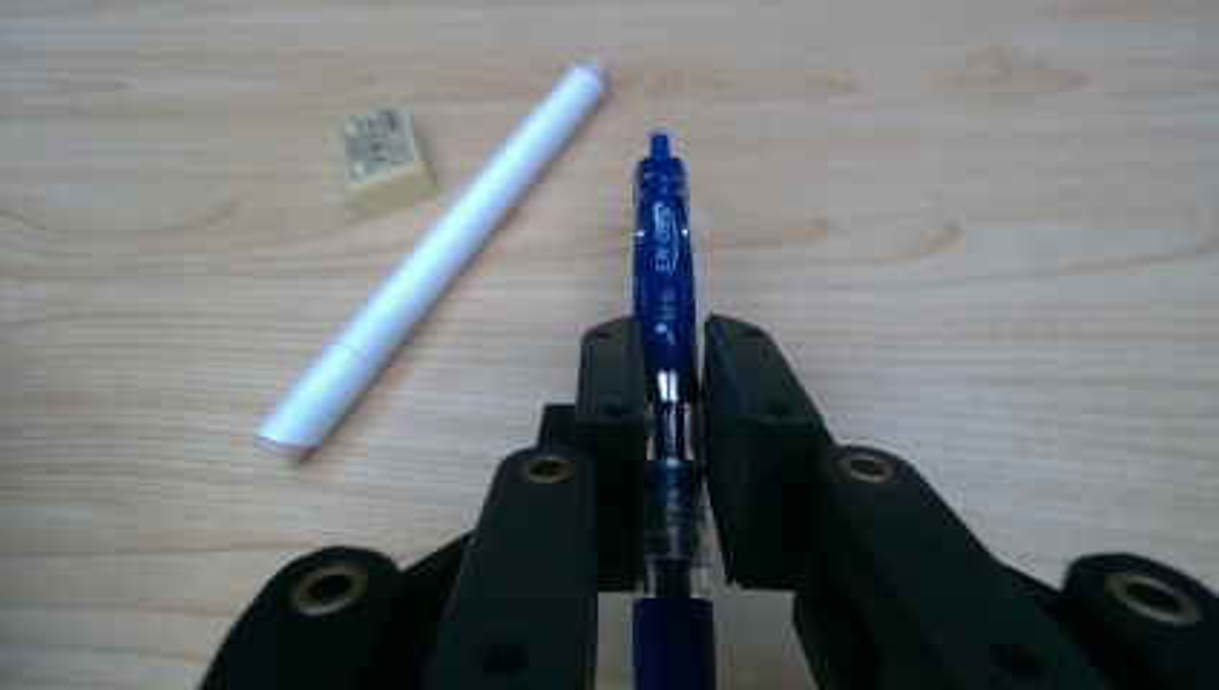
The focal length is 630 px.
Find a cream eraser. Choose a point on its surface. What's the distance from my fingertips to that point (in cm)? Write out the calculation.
Where the fingertips would meet: at (658, 380), depth ≈ 11.2 cm
Cream eraser: at (383, 159), depth ≈ 17.8 cm
Forward = object depth - fingertip depth = 17.8 - 11.2 = 6.6 cm
Right of the fingertips ≈ -7.3 cm
Down from the fingertips ≈ -5.9 cm
Total distance = √(forward² + right² + down²) = √(6.6² + (-7.3)² + (-5.9)²) = 11.5 cm
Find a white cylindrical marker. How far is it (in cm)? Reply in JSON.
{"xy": [297, 424], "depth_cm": 13.7}
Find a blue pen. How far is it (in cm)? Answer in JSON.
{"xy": [674, 639], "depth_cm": 8.3}
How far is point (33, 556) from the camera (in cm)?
13.8
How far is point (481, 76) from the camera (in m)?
0.215
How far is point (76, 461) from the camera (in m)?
0.150
